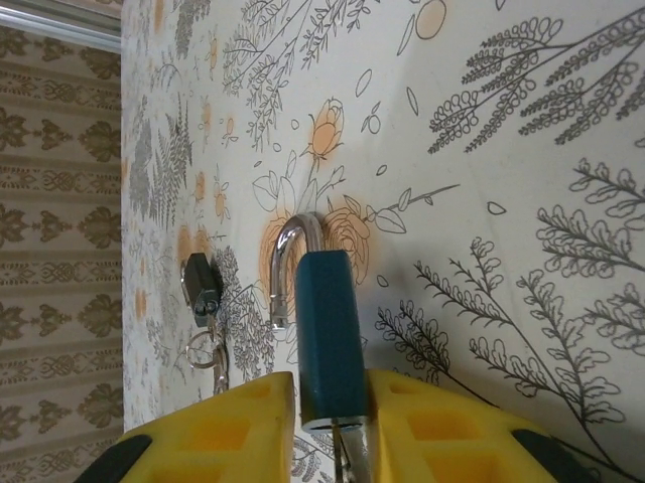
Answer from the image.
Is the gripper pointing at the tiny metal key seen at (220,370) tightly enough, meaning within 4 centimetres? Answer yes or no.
No.
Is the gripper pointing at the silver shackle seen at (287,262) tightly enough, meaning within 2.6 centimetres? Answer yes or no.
Yes.
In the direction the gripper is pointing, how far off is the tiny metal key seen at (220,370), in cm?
Approx. 8.8 centimetres.
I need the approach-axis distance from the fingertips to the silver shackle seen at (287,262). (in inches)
Approx. 2.3 inches.
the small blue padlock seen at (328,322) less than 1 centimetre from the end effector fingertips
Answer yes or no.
No.
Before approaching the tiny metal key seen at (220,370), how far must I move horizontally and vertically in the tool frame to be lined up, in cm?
Left: 5.5 centimetres, down: 7.6 centimetres.
